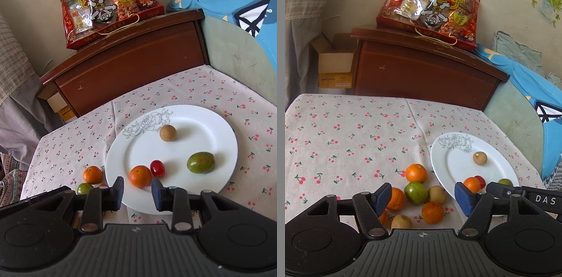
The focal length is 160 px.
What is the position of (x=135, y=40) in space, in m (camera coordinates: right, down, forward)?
(-0.006, -0.249, 0.352)

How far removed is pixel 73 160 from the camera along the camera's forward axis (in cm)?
32.4

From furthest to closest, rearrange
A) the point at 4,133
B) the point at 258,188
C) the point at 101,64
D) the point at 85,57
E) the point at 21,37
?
the point at 21,37 > the point at 4,133 > the point at 101,64 > the point at 85,57 > the point at 258,188

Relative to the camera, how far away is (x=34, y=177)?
33.9 cm

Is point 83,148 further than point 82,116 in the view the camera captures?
No

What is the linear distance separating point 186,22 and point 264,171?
385mm

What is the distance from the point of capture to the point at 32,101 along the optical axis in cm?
53.4

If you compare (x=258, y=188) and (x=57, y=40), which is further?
(x=57, y=40)

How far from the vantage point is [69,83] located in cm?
41.4

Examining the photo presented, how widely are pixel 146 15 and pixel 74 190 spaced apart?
0.578 meters

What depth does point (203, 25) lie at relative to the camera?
327 mm

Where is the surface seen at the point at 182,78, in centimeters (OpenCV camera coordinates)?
(11.5, -15.6, 38.1)

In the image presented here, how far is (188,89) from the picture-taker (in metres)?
0.339

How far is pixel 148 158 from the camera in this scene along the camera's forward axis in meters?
0.244

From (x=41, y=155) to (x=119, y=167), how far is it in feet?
0.967

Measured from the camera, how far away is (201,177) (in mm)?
183

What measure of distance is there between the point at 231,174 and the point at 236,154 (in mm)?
30

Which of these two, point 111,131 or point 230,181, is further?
point 111,131

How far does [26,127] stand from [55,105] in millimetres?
151

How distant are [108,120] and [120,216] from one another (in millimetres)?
235

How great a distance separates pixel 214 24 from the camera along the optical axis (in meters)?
0.272

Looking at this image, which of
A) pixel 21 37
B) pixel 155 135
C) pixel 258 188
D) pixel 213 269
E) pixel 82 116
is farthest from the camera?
pixel 21 37

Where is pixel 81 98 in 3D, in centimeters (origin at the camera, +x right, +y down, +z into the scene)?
(-17.4, -12.2, 45.2)
